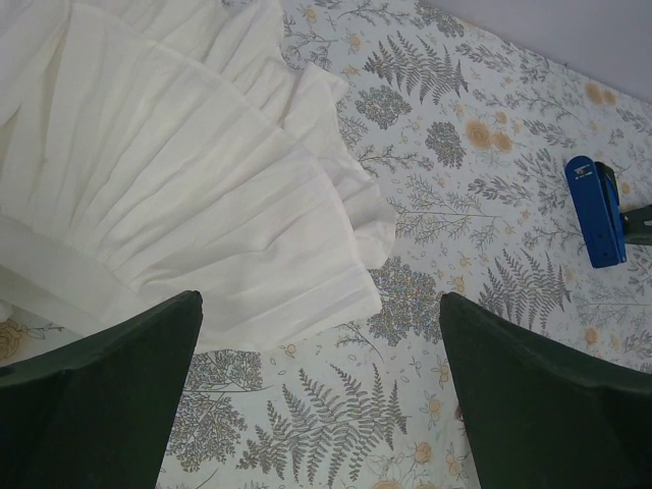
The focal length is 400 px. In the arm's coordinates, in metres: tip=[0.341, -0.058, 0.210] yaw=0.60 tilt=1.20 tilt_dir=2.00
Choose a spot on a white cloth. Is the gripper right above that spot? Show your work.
White cloth: at (173, 163)
Going straight down, the gripper lands at: (236, 332)
Offset right in the image ≈ -0.057 m
Offset up in the image ≈ 0.127 m
Image right, in the arm's axes = (cos(yaw), sin(yaw)) = (cos(0.60), sin(0.60)) = (0.825, 0.565)
Image up, in the arm's axes = (-sin(yaw), cos(yaw)) = (-0.565, 0.825)
Move = offset right × image right + offset up × image up = -0.057 × (0.825, 0.565) + 0.127 × (-0.565, 0.825) = (-0.119, 0.073) m
Goal = tip + move = (0.341, -0.058) + (-0.119, 0.073) = (0.222, 0.015) m
Distance to move = √((-0.119)² + 0.073²) = 0.140 m
Lined up (within 0.02 m)? 0.140 ≥ 0.02, so no
